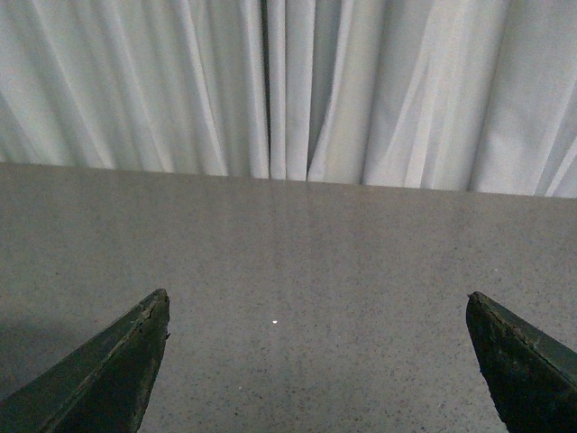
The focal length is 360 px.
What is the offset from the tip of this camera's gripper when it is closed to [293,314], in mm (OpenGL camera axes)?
(-3, -81, -296)

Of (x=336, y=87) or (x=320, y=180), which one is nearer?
(x=336, y=87)

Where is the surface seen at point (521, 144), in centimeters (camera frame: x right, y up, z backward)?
(35.3, 11.6, -54.0)

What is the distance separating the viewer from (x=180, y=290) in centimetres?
43.5

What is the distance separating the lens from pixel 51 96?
713 millimetres

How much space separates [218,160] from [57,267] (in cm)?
33.4

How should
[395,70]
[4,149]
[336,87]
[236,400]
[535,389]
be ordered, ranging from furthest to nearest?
[4,149], [336,87], [395,70], [236,400], [535,389]

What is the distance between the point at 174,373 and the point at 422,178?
1.638 feet

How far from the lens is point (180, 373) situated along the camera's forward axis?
33.7 cm

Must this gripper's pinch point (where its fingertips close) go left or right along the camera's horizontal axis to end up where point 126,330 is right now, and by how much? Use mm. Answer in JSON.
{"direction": "left", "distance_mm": 44}

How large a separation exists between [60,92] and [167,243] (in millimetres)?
420

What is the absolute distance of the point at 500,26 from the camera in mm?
490

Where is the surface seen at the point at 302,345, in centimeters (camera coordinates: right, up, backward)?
(1.4, -12.5, -35.9)

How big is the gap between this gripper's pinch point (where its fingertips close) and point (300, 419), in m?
0.242

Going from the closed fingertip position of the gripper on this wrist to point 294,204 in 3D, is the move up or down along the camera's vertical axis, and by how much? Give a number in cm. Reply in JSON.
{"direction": "up", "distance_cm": 5.0}

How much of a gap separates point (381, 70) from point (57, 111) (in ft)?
2.112

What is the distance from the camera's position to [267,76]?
0.589m

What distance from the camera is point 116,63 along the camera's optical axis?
63.6cm

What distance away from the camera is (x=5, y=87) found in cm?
69.3

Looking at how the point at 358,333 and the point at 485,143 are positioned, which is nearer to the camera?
the point at 358,333

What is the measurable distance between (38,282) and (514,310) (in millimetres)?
572

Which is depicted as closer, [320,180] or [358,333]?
[358,333]

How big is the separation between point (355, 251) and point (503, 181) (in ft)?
0.979

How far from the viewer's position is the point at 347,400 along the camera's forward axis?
1.011 feet

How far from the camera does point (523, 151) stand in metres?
0.544

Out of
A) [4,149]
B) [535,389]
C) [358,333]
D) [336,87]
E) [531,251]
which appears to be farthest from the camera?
[4,149]

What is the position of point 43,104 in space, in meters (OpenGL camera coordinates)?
(-0.507, 0.241, -0.735)
